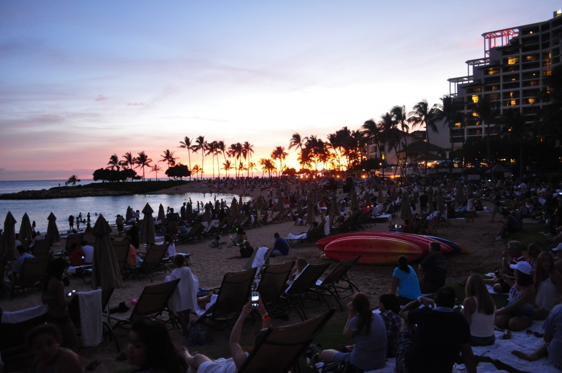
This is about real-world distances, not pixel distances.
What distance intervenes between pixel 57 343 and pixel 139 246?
46.7 feet

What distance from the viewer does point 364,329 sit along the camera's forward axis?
373 cm

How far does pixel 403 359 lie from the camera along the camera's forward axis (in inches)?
137

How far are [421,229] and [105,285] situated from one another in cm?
1171

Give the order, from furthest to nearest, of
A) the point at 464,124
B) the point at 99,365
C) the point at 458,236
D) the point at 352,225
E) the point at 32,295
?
the point at 464,124
the point at 352,225
the point at 458,236
the point at 32,295
the point at 99,365

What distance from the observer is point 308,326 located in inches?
122

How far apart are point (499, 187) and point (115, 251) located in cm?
3359

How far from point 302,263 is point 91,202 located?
83.1m

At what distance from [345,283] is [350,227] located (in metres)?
8.63

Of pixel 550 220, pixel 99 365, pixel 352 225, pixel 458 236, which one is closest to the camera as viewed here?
pixel 99 365

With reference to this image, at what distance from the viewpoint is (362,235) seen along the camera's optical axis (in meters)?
10.9

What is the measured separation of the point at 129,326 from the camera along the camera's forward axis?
6.05 metres

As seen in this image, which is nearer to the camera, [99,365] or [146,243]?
[99,365]

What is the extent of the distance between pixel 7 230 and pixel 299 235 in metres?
9.46

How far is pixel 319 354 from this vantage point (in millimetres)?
4203

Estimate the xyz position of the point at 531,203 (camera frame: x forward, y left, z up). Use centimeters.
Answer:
(1773, -1154, -77)

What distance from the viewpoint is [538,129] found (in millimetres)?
37594

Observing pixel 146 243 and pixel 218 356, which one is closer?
pixel 218 356

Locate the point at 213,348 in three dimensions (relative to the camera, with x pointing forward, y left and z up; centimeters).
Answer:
(527, 93, -221)

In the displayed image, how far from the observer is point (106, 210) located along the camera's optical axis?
56.7 meters

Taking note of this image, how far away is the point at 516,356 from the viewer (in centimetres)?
432

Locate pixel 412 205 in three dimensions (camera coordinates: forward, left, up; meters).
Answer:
(23.36, -8.01, -1.15)
